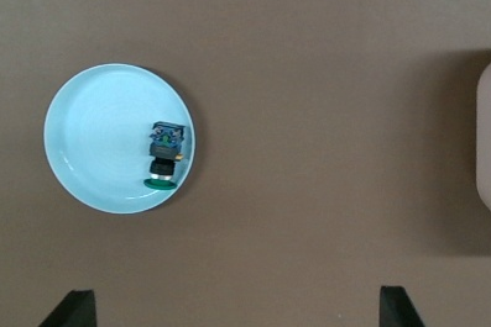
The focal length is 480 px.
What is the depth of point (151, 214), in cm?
60.5
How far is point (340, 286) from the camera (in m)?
0.61
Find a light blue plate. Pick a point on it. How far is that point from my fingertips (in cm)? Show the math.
Where the fingertips would meet: at (240, 296), depth ≈ 16.4 cm
Light blue plate: at (103, 112), depth ≈ 58.8 cm
Forward = object depth - fingertip depth = 58.8 - 16.4 = 42.4 cm
Right of the fingertips ≈ -19.6 cm
Down from the fingertips ≈ -6.5 cm
Total distance = √(forward² + right² + down²) = √(42.4² + (-19.6)² + (-6.5)²) = 47.2 cm
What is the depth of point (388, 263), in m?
0.60
